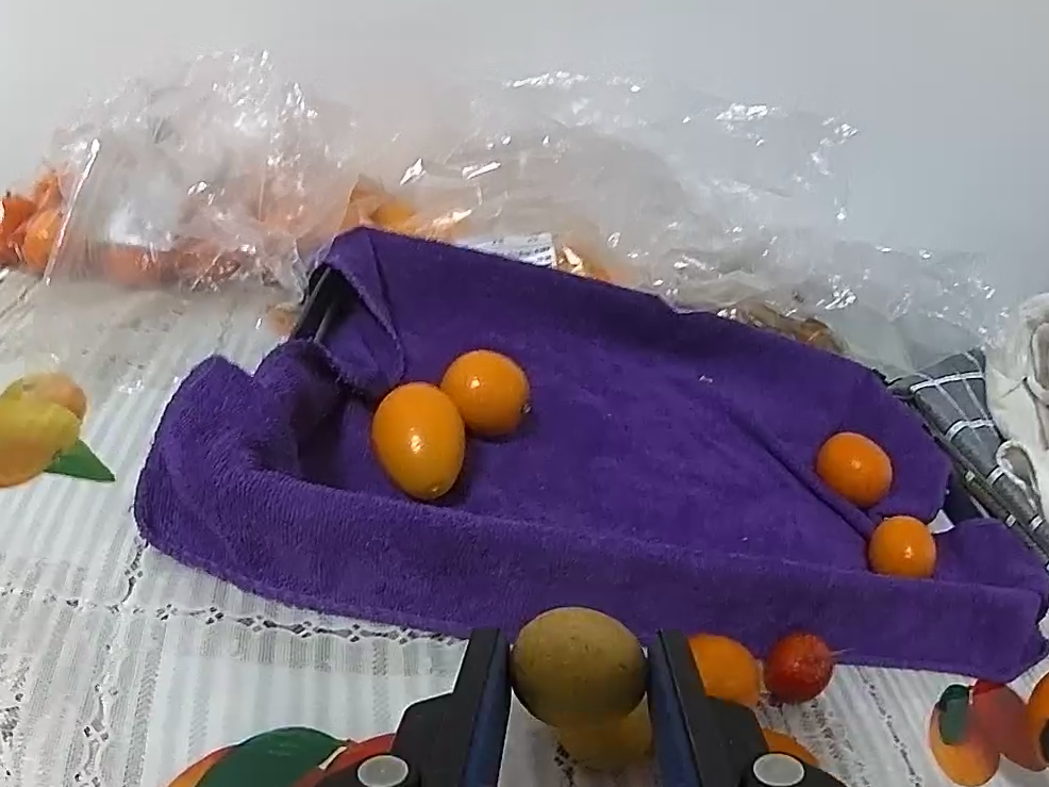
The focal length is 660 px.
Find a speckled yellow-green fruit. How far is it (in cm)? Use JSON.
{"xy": [578, 666], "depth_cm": 11.5}
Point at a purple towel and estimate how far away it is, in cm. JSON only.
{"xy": [654, 488], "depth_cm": 26.7}
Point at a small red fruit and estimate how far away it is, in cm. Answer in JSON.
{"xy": [797, 666], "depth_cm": 19.4}
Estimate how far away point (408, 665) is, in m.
0.17
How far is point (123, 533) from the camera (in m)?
0.17
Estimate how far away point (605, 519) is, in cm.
24.2
